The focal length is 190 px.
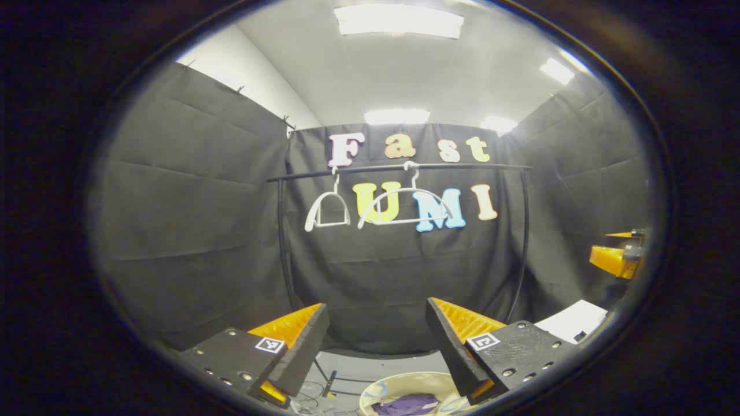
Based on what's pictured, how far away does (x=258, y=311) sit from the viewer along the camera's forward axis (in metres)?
0.797

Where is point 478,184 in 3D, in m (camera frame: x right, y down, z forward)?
(0.729, -0.198, 1.079)

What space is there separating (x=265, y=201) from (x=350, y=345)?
131.0cm

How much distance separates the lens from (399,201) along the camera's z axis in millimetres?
1170

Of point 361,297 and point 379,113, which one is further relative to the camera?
point 379,113

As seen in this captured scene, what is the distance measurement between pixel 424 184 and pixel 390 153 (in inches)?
15.66

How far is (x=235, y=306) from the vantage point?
657 mm

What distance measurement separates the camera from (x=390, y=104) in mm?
2999

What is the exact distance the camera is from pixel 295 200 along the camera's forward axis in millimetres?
1165

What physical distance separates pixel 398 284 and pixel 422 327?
43.5 cm

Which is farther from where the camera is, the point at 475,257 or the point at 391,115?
the point at 391,115

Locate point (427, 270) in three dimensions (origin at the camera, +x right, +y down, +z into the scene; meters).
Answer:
(0.341, 0.405, 1.006)

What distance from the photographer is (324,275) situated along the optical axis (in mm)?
1074

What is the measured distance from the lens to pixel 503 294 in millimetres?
995

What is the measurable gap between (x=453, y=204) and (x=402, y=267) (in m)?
0.535

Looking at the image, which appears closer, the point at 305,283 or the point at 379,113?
the point at 305,283

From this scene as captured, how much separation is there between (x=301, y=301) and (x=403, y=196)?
107.5 cm

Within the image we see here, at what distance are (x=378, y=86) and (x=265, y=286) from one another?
3.409 meters

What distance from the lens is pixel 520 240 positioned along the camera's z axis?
3.081 ft

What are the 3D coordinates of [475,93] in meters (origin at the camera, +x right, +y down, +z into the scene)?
(1.822, -2.289, 2.170)

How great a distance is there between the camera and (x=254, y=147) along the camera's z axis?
1005mm
